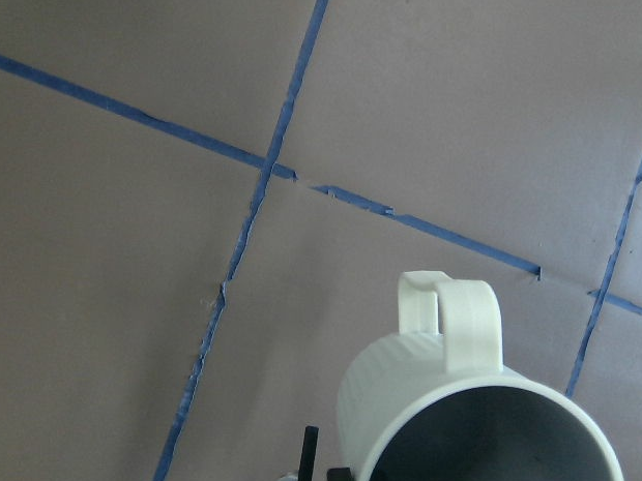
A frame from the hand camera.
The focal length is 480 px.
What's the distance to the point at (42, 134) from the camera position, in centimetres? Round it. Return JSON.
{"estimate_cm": 37}

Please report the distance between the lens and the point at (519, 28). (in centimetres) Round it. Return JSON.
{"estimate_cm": 48}

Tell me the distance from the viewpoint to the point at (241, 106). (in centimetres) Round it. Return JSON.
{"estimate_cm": 41}

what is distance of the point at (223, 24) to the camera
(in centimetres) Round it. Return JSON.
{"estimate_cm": 40}

